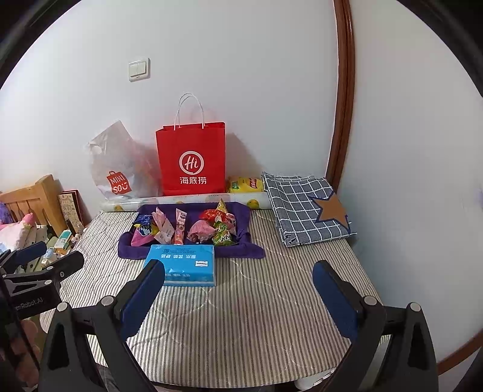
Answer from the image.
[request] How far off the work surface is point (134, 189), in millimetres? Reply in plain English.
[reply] Relative to the work surface, the height of point (134, 189) is 83 millimetres.
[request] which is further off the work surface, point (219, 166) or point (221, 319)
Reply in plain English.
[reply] Of point (219, 166) and point (221, 319), point (219, 166) is higher.
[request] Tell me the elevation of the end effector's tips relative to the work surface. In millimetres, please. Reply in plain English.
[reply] The fingertips are 261 millimetres off the work surface.
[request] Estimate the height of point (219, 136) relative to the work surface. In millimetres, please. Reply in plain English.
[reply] Point (219, 136) is 248 millimetres above the work surface.
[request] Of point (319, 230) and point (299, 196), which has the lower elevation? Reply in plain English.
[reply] Of point (319, 230) and point (299, 196), point (319, 230) is lower.
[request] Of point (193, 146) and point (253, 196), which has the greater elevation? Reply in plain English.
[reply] Of point (193, 146) and point (253, 196), point (193, 146) is higher.
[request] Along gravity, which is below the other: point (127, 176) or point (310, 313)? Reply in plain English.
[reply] Of point (127, 176) and point (310, 313), point (310, 313) is lower.
